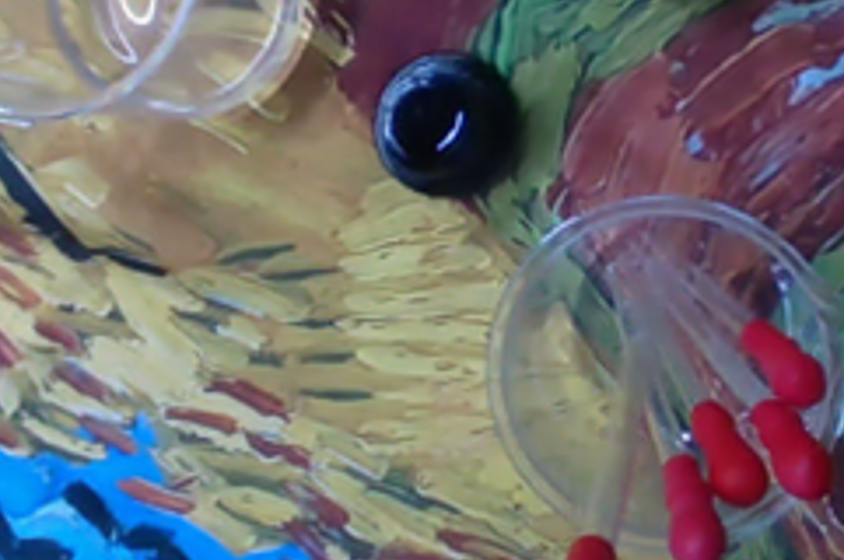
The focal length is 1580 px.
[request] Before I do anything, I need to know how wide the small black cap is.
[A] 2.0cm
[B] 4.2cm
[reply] B
